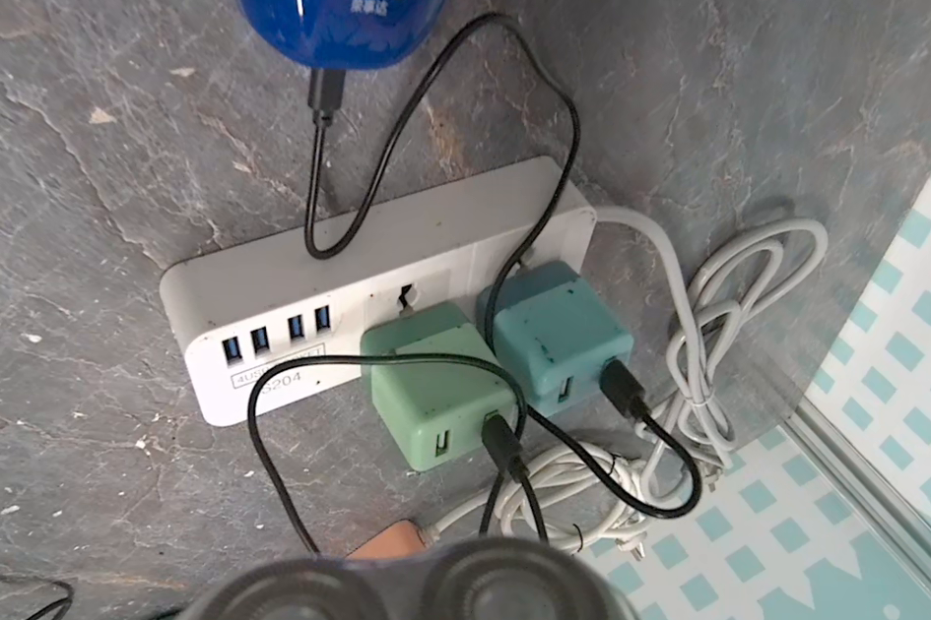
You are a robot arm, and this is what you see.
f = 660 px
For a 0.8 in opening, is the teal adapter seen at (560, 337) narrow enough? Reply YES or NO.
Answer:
NO
